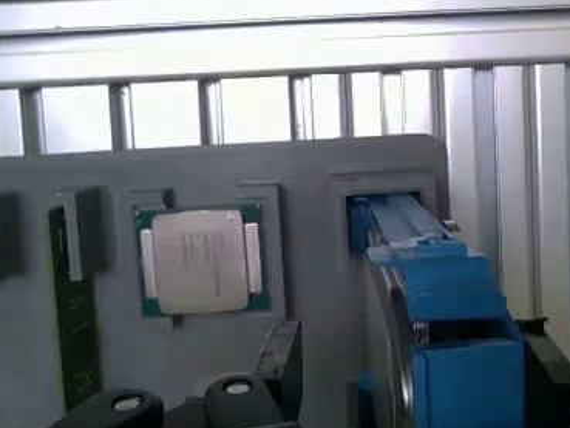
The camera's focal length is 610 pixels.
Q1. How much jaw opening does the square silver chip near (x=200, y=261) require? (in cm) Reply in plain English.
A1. The width of the square silver chip near (x=200, y=261) is 3.8 cm.

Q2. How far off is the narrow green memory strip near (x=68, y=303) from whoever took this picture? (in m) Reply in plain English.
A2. From where the picture was taken, the narrow green memory strip near (x=68, y=303) is about 0.241 m away.

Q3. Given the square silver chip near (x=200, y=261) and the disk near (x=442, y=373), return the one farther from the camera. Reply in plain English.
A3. Comparing how far the square silver chip near (x=200, y=261) and the disk near (x=442, y=373) are from the camera, the farther is the square silver chip.

